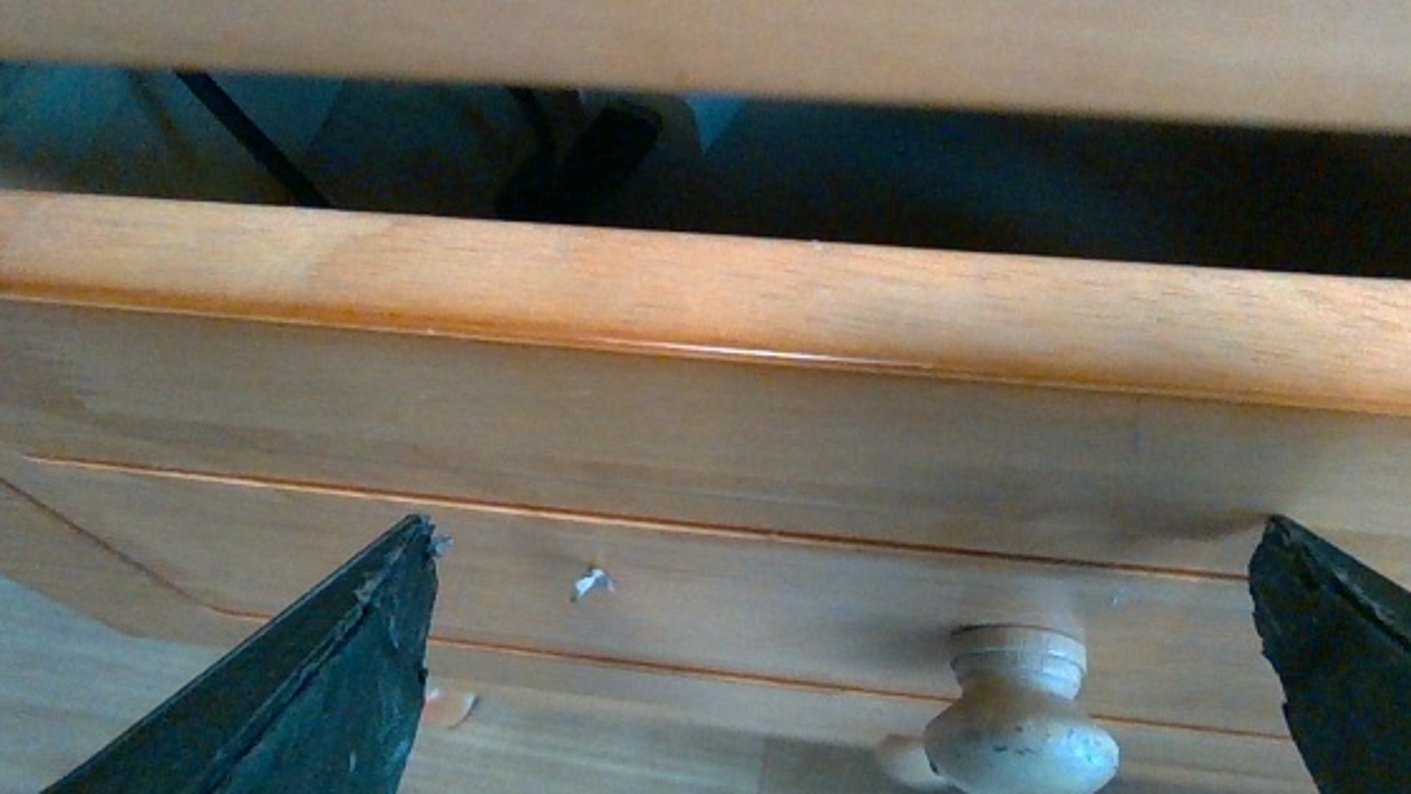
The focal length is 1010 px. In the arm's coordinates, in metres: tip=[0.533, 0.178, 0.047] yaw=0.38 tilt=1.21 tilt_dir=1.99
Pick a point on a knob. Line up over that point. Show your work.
Knob: pixel (1019, 714)
Spot straight below the gripper: (820, 539)
Offset right in the picture ≈ 0.021 m
Offset up in the picture ≈ -0.009 m
Picture right, in the arm's axes = (cos(yaw), sin(yaw)) = (cos(0.38), sin(0.38)) = (0.929, 0.371)
Picture up, in the arm's axes = (-sin(yaw), cos(yaw)) = (-0.371, 0.929)
Move = offset right * picture right + offset up * picture up = 0.021 * (0.929, 0.371) + (-0.009) * (-0.371, 0.929) = (0.023, -0.001) m
Goal = tip + move = (0.533, 0.178) + (0.023, -0.001) = (0.556, 0.177) m
Distance to move = sqrt(0.023^2 + (-0.001)^2) = 0.023 m
Lined up before moving (within 0.02 m)? 0.023 >= 0.02, so no
